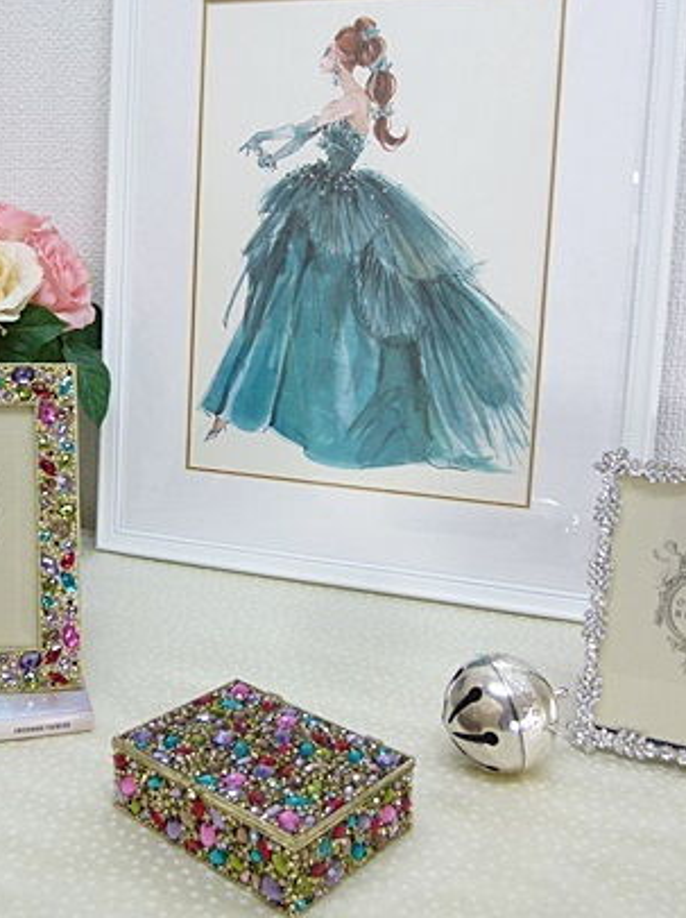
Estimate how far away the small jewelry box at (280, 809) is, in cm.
51.2
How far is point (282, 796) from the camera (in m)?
0.493
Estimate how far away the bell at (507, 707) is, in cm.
56.2
